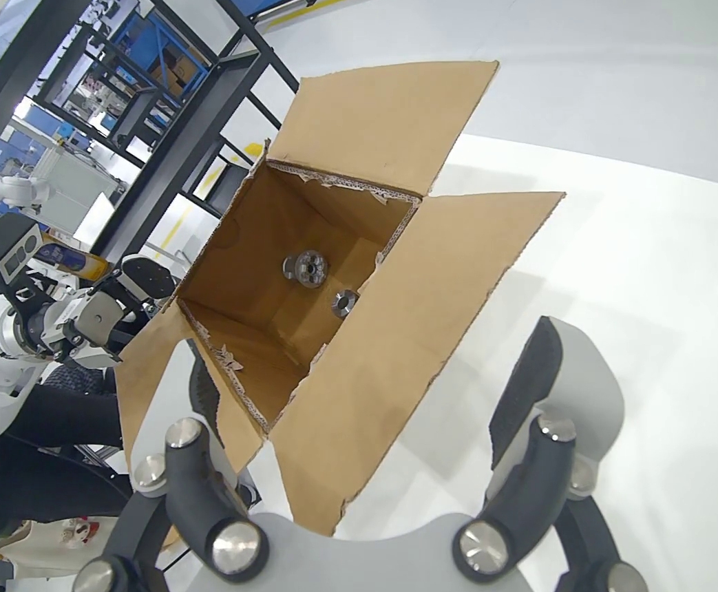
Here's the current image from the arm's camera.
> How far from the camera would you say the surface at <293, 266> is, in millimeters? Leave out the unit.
526
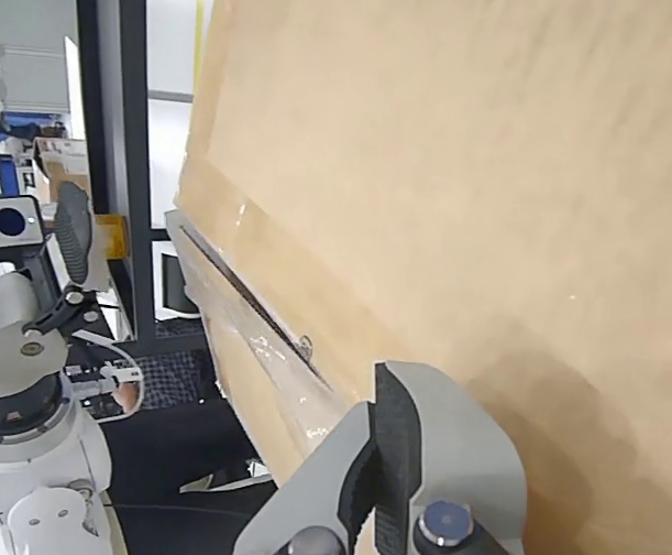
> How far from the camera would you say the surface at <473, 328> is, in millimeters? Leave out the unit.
119
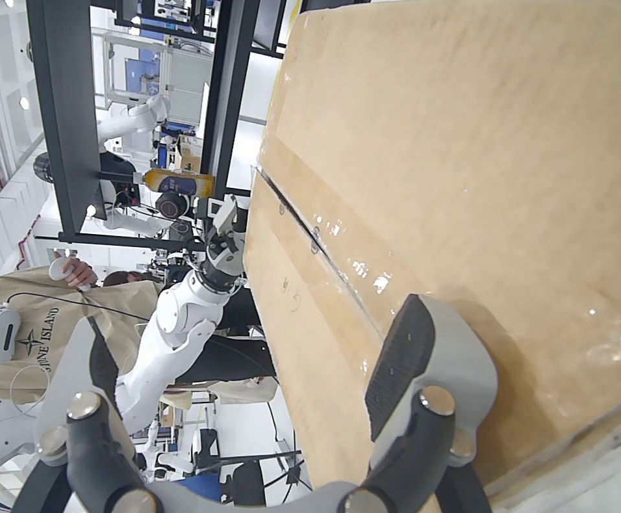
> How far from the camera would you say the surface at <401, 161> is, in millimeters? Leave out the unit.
137
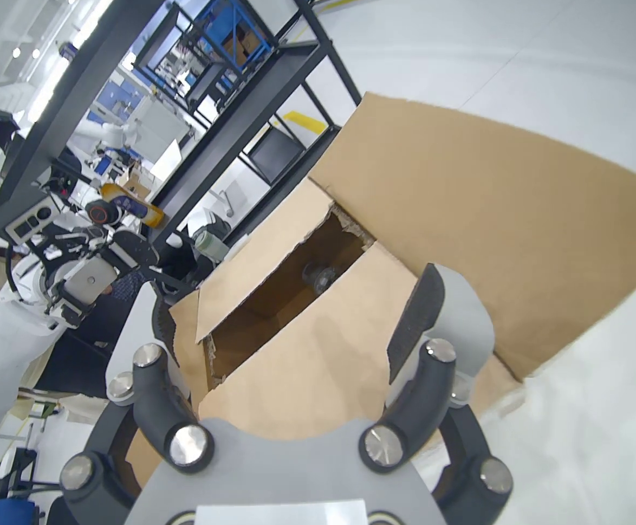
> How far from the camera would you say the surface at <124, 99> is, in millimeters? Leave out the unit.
2500
